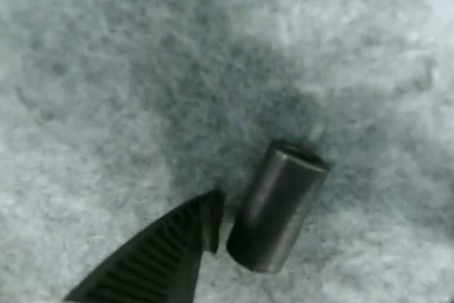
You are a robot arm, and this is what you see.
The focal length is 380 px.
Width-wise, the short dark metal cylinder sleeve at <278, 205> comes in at 18 mm.
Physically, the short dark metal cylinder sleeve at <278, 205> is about 37 mm in length.
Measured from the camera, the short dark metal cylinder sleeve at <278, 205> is 103 mm away.
